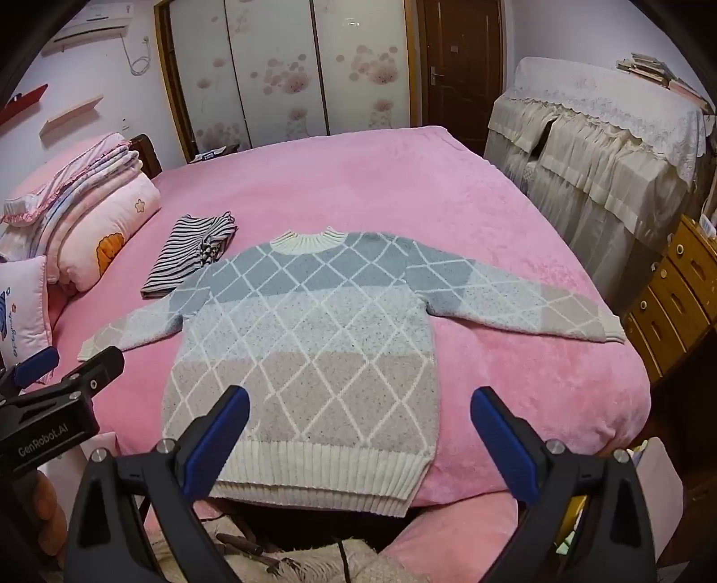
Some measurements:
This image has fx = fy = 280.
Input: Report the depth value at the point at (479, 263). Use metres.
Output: Its depth is about 0.494 m.
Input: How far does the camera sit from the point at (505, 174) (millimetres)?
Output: It's about 1395 mm away.
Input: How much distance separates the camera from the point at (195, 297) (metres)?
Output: Estimated at 0.507 m.
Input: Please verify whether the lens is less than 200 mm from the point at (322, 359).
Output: No
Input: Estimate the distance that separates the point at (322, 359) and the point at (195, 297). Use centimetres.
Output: approx 33.3 cm
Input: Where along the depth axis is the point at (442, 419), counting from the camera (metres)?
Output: The camera is 0.323 m from the point at (442, 419).
